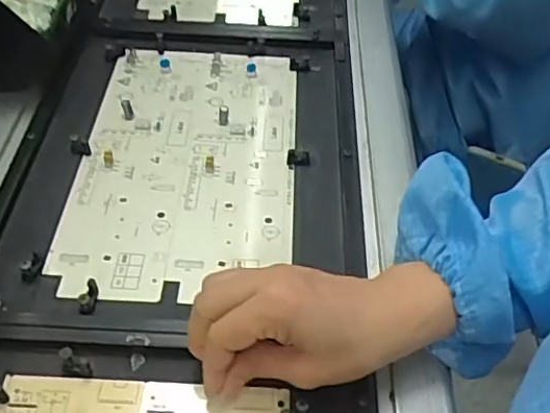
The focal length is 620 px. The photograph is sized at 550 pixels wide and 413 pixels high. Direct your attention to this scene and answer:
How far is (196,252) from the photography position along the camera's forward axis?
17.55 inches

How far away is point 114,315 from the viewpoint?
405mm

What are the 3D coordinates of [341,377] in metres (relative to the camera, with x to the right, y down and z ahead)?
(0.037, 0.096, 0.350)

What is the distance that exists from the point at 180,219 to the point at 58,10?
0.220 m

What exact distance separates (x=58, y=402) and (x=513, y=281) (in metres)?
0.273

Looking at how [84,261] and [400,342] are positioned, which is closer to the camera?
[400,342]

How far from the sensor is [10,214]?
1.502 feet

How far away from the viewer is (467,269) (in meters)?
0.350

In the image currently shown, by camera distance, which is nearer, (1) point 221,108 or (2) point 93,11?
(1) point 221,108

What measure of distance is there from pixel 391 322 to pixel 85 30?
39.1 centimetres

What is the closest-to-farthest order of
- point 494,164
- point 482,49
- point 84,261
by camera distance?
point 84,261 → point 482,49 → point 494,164

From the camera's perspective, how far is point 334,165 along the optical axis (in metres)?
0.509

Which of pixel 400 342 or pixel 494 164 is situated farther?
pixel 494 164

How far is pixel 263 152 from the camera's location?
51.7 centimetres

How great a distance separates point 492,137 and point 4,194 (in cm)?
55.5

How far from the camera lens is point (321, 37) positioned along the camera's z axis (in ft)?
2.008

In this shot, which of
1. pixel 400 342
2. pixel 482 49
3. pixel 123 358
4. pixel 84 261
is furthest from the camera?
pixel 482 49

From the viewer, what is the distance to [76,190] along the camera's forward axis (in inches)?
18.80

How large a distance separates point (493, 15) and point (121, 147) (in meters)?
0.391

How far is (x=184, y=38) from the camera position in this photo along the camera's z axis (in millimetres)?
603

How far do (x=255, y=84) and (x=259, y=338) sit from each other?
30.1 centimetres

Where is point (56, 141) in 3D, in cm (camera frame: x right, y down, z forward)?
(-17.7, -5.3, 50.5)

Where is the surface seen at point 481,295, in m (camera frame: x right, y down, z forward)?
(0.115, 0.049, 0.344)
